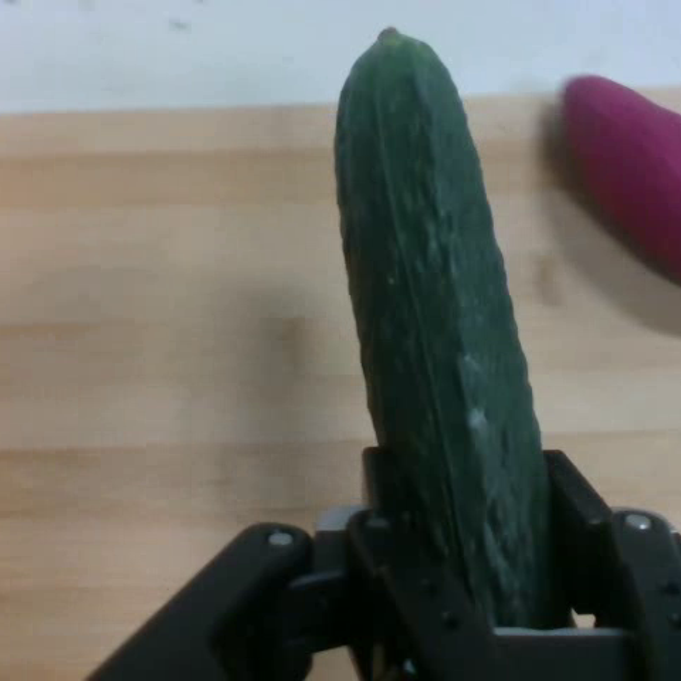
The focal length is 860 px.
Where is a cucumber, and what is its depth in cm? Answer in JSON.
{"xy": [436, 327], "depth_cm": 15.6}
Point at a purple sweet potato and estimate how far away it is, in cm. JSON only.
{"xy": [676, 183], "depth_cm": 29.8}
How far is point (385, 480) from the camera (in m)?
0.153
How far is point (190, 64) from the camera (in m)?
0.357
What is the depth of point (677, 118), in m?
0.311
